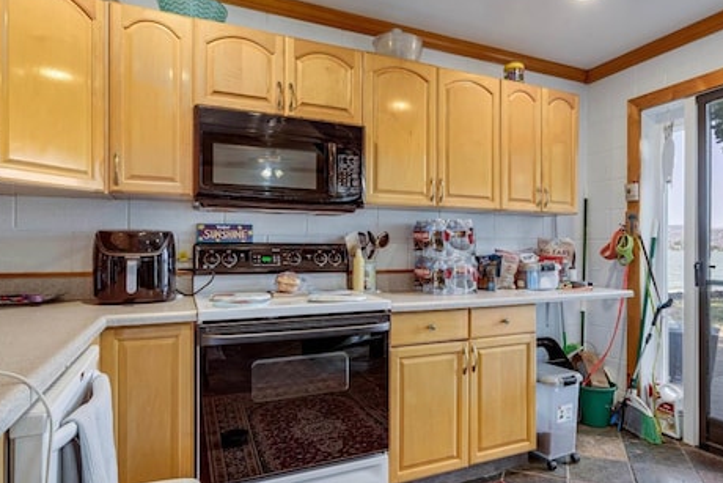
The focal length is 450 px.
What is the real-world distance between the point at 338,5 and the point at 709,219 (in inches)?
95.0

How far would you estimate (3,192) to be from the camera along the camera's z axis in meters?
2.00

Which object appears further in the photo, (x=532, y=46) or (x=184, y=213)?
(x=532, y=46)

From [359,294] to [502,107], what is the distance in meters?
1.39

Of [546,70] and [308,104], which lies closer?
[308,104]

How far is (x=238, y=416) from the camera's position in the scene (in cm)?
177

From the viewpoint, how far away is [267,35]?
6.81ft

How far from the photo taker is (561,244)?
9.26 ft

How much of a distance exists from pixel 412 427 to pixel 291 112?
5.10 ft

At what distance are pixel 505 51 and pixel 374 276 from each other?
1741mm

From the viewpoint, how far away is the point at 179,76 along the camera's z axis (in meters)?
1.98

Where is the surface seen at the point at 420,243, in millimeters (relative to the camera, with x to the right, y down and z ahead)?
(343, 9, 2512)

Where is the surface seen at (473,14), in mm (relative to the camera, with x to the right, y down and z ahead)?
(639, -1270, 2464)

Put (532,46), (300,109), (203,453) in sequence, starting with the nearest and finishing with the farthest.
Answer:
1. (203,453)
2. (300,109)
3. (532,46)

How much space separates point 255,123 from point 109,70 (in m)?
0.58

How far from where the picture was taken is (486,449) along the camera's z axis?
219 centimetres

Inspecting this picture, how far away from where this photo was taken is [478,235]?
2.87m

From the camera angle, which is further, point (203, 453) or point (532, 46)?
point (532, 46)

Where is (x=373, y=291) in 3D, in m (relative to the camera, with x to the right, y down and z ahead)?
(0.08, 0.28, 2.47)

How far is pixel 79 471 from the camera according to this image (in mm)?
1119

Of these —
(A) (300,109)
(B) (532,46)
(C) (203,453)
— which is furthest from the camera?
(B) (532,46)

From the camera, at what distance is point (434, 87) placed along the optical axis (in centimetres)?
239

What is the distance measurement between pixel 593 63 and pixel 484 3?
1223 mm
